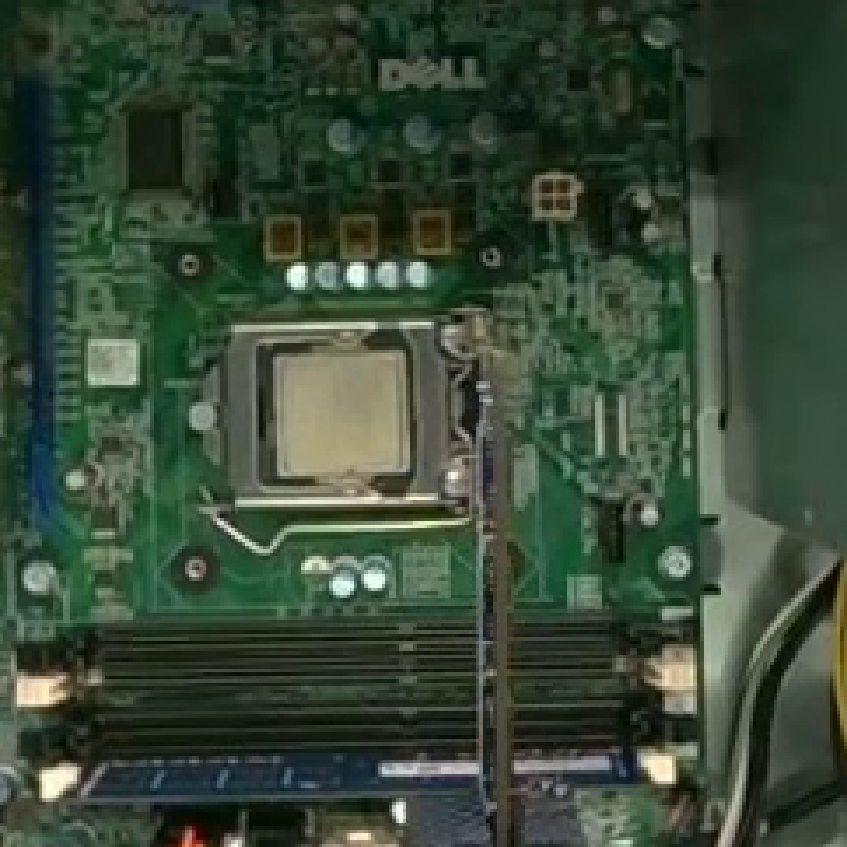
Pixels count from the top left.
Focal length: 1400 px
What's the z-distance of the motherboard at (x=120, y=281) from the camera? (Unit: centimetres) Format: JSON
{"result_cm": 34.6}
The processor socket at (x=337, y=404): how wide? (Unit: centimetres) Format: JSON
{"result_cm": 5.6}
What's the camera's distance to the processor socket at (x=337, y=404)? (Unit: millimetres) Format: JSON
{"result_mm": 340}
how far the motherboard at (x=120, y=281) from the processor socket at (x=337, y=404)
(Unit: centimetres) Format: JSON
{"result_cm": 6.2}
